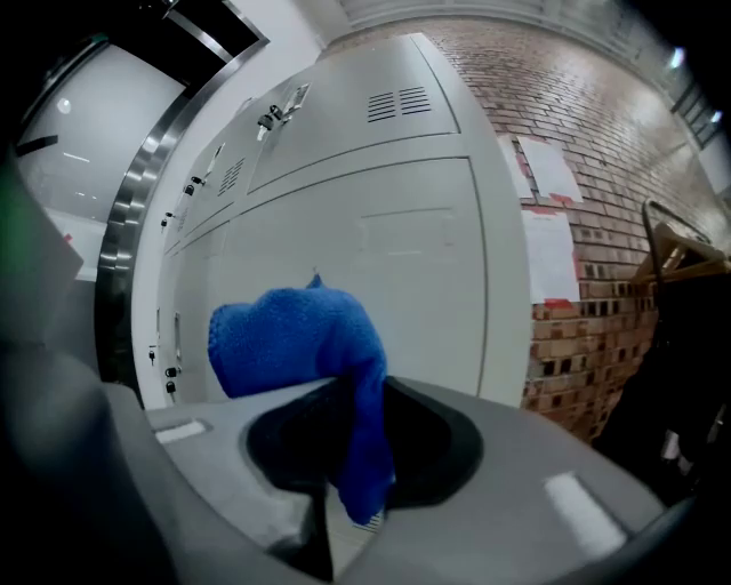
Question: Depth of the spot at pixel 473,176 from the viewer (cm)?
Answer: 10.3 cm

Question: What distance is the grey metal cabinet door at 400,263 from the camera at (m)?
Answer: 0.117 m

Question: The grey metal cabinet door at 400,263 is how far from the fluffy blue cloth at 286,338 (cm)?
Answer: 8.6 cm

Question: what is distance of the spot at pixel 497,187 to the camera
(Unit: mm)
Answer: 96 mm

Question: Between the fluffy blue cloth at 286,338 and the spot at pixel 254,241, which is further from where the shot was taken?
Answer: The spot at pixel 254,241

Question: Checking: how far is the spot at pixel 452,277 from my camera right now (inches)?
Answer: 4.1 in

